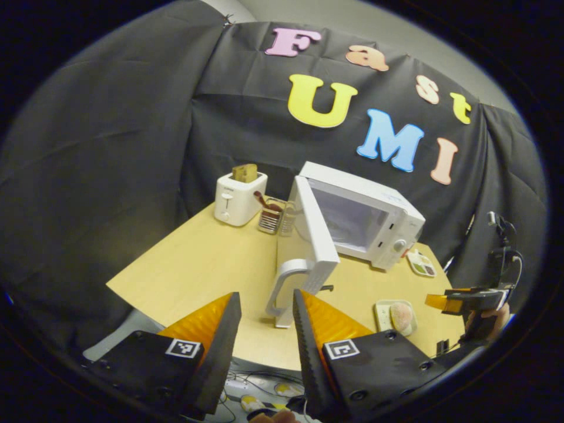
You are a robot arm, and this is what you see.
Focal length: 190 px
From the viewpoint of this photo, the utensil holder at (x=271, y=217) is 66.6 centimeters away.
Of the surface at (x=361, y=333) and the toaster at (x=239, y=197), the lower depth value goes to the surface at (x=361, y=333).
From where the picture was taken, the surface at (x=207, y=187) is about 102.6 centimeters away.
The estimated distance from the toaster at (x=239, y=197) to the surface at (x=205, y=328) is 55.7 centimeters.
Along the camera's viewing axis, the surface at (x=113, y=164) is 47.7 centimeters out.
